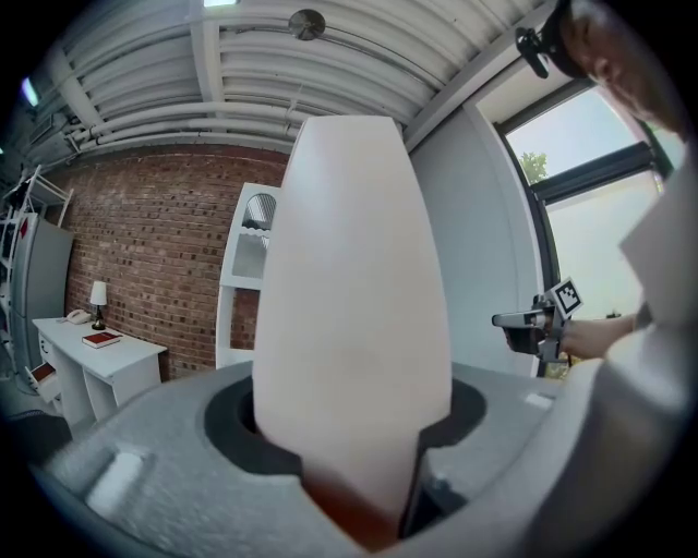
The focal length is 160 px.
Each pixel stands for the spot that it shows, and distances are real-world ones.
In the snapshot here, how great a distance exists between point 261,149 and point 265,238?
108.5 cm

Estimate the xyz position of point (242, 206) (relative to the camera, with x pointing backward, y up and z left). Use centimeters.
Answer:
(-84.3, 43.1, 64.3)

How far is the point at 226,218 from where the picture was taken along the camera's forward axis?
1.069 metres

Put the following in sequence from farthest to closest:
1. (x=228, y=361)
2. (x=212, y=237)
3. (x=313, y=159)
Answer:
(x=212, y=237) > (x=228, y=361) > (x=313, y=159)

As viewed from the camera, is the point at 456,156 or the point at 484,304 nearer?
the point at 484,304

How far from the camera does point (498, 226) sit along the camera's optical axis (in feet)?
2.424

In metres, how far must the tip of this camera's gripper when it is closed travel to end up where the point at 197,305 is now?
1.397

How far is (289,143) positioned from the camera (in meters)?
1.165

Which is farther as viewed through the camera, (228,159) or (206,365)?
(228,159)

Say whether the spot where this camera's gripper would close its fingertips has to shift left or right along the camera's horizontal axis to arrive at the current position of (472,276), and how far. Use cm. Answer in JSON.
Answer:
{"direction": "right", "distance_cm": 75.0}

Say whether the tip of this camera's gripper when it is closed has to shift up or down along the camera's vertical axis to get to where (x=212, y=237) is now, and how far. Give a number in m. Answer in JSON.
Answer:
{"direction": "up", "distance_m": 0.365}

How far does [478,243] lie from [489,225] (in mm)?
132

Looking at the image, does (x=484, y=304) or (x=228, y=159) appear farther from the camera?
(x=228, y=159)

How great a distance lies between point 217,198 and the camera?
1.044 metres

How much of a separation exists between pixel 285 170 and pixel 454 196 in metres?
1.427

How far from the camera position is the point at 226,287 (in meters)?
0.830

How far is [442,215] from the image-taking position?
110.8cm

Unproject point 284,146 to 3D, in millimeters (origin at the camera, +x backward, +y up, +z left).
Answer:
(-1206, 1201, 597)

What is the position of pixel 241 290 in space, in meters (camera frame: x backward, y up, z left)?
(-1.075, -0.092, 0.789)

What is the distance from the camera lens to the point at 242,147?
1139mm

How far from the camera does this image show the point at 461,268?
948 millimetres

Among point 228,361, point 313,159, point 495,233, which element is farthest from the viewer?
point 228,361

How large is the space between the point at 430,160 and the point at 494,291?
1.243 metres

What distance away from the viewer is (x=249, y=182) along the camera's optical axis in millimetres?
1152

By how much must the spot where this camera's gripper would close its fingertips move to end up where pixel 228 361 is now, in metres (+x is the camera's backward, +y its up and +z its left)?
(-0.763, -0.498, 0.807)

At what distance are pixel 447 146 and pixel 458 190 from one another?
48.0 cm

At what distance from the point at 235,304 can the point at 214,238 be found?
0.534 metres
